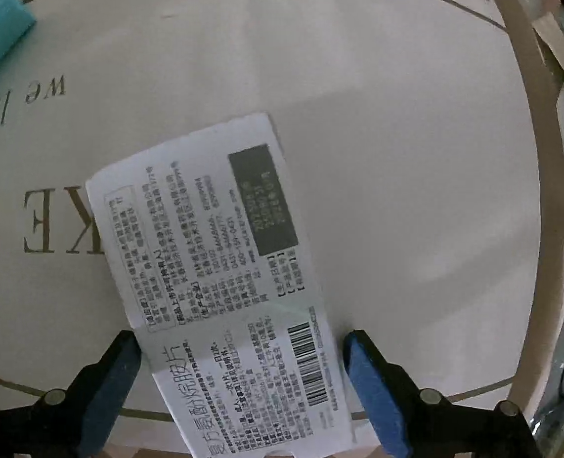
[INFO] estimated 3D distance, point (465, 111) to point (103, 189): 16 centimeters
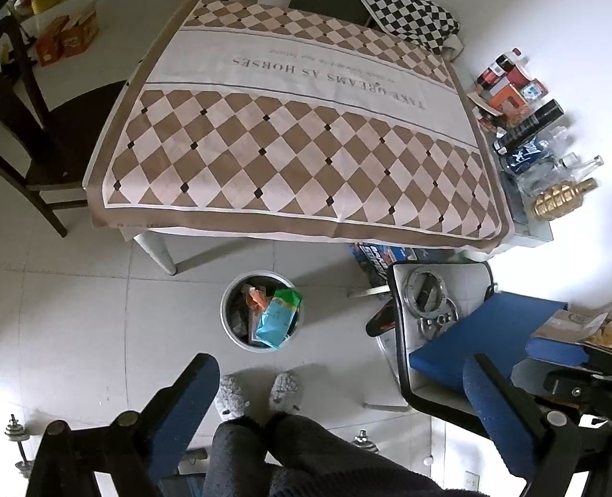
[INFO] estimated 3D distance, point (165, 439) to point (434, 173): 65 centimeters
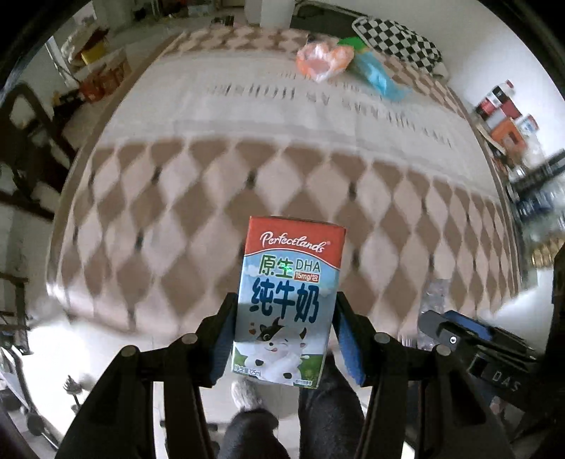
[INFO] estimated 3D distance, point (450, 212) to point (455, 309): 16 centimeters
